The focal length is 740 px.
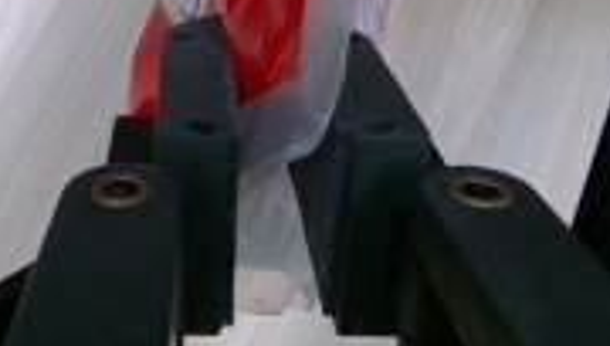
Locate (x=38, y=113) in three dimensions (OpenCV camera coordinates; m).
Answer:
(-0.116, -0.025, 0.311)

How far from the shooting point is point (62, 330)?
59 mm

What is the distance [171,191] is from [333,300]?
2.9 centimetres

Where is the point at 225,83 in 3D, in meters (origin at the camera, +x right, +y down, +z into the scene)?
(-0.011, -0.012, 0.096)

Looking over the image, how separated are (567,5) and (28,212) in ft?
0.89

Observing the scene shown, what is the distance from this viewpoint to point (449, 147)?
342mm

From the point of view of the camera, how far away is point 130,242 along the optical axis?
69 mm

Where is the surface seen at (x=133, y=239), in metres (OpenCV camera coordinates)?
(-0.016, 0.006, 0.070)

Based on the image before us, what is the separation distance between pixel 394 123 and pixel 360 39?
3.6cm

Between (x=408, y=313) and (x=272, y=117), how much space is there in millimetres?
30

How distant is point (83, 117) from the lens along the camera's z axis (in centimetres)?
31.4

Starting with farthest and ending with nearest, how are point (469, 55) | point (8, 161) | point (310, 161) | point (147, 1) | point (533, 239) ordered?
point (469, 55), point (147, 1), point (8, 161), point (310, 161), point (533, 239)

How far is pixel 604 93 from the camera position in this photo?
1.187 feet

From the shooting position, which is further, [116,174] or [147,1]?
[147,1]

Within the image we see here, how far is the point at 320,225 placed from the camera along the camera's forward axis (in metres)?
0.10

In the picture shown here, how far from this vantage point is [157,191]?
0.252 ft

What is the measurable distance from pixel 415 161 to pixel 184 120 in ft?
0.09

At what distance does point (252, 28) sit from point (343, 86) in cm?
1.7

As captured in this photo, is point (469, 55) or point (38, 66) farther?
point (469, 55)

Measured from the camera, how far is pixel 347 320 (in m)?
0.09

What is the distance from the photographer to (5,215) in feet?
0.98

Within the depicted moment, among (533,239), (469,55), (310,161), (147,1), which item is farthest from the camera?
(469,55)

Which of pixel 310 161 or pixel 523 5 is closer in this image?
pixel 310 161
